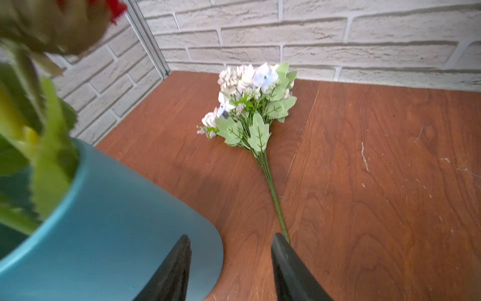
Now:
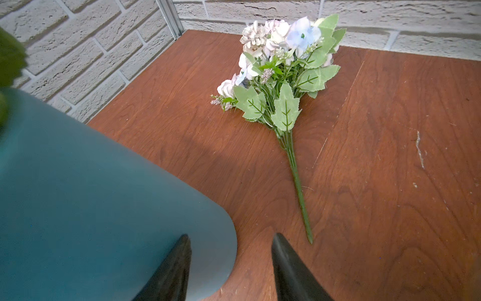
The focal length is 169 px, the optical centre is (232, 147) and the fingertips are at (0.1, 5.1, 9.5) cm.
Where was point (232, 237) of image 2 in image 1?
[219, 249]
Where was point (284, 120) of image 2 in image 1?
[259, 142]
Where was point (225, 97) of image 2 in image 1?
[209, 127]
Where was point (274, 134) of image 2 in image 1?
[252, 155]
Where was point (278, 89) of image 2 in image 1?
[251, 118]
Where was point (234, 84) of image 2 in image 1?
[216, 116]
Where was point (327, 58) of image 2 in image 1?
[285, 92]
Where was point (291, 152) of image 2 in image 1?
[267, 169]
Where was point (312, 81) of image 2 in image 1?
[277, 109]
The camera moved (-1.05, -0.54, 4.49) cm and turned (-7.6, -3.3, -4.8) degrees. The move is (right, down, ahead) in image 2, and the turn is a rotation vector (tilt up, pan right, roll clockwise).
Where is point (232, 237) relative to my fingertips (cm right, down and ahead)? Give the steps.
In image 1: (219, 249)
Lens distortion: small, but non-square pixels can throw off triangulation
Depth ~ 18.6 cm
Right of the camera ~ 0.0 cm
Down from the camera ~ 9.3 cm
Offset = (right, down, depth) - fingertips = (0.0, 9.3, 18.6) - (0.1, 5.1, 9.5) = (-0.1, 4.2, 9.1) cm
Would closing now pinch that exact spot? no
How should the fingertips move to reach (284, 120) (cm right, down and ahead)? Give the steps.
In image 1: (259, 142)
Lens distortion: small, but non-square pixels can throw off triangulation
Depth ~ 24.6 cm
Right of the camera ~ 7.7 cm
Down from the camera ~ -3.8 cm
Offset = (right, down, depth) - fingertips = (7.7, -3.8, 24.6) - (0.1, 5.1, 9.5) = (7.6, -8.9, 15.1) cm
Would closing now pinch that exact spot? no
